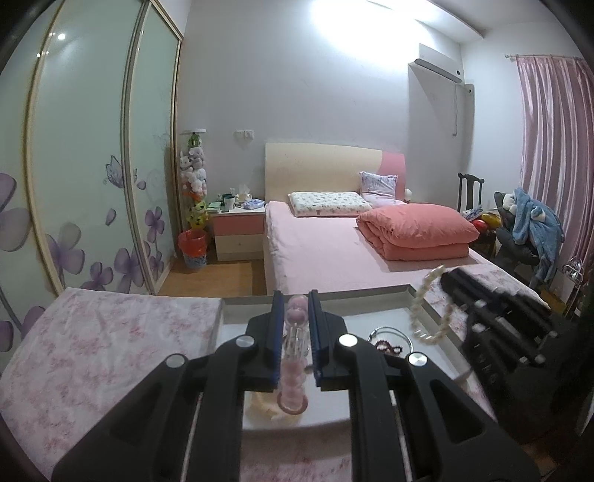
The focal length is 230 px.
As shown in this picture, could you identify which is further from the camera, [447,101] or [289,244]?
[447,101]

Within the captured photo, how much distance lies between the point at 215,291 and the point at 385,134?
86.39 inches

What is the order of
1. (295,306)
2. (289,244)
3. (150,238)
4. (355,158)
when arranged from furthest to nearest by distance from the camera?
1. (355,158)
2. (150,238)
3. (289,244)
4. (295,306)

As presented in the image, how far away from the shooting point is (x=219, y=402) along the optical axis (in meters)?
0.048

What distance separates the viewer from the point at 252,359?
2.85 inches

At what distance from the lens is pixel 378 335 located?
0.987 ft

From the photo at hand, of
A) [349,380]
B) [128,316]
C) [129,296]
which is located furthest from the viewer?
[129,296]

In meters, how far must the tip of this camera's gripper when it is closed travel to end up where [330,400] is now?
0.166

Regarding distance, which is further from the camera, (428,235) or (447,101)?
(447,101)

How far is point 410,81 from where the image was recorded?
6.117 feet

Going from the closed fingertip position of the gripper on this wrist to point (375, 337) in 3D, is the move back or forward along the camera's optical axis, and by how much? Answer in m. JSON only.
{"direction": "forward", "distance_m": 0.167}

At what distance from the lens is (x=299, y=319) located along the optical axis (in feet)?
0.389

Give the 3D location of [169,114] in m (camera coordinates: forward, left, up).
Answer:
(1.583, 1.144, 1.148)

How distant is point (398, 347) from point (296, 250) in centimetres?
99.8

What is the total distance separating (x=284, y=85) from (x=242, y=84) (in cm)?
39.3

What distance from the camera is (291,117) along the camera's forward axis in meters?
1.904

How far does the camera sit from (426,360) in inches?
2.45

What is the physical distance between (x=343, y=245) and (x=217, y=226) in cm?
108.4

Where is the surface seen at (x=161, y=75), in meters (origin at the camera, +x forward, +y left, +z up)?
(1.242, 1.103, 1.369)

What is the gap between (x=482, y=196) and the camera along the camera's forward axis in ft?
6.862

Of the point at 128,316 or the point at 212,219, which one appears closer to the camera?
the point at 128,316

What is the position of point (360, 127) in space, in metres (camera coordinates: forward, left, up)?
(2.025, -0.647, 1.151)

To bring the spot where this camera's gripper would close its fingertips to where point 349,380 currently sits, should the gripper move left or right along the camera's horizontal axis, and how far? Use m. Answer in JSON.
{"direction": "right", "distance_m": 0.018}

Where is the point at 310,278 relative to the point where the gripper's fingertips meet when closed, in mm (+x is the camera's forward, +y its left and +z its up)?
(883, -64, -128)

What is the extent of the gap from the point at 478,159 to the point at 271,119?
8.421ft

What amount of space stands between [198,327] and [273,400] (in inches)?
6.77

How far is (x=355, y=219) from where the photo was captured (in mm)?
1741
